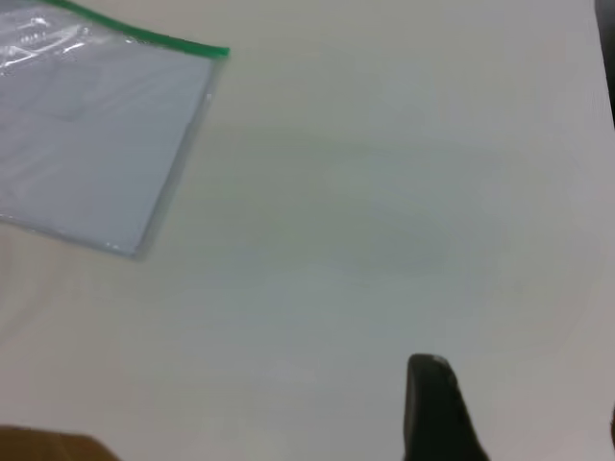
Could you figure out which of pixel (501, 222) and pixel (483, 428) is farther away?
Answer:
pixel (501, 222)
I want to know how far the bag seen at (97, 134) is from the camera.
Answer:
51.5 cm
Would pixel (298, 200) be farther from the viewpoint than pixel (83, 431)?
Answer:
yes
